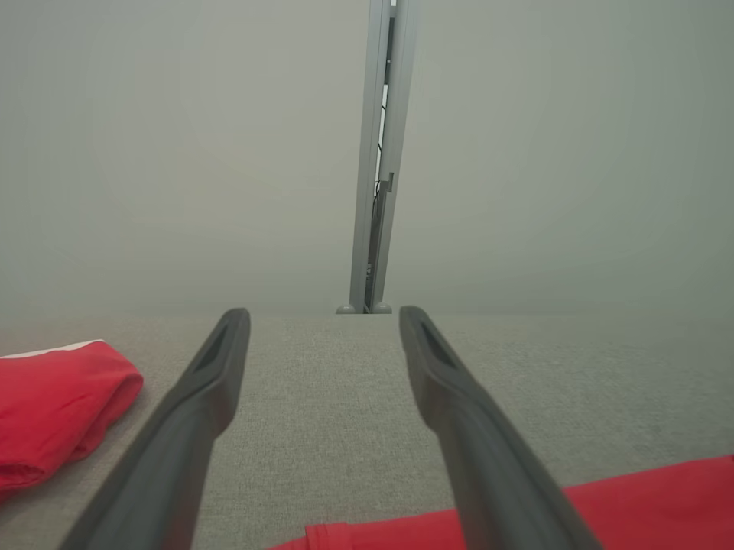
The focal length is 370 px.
[request] Estimate, in the real 3D scene, the distance from pixel 680,128 to the garment located at 683,496.
[reply] About 716 millimeters
[request] Which is closer: pixel 549,366, the garment located at 683,496?
[reply] The garment located at 683,496
[request] I'm wondering how far pixel 549,366 is from pixel 550,357.
[reply] About 21 millimeters
[request] Range to pixel 523,58?
[reply] About 633 millimeters
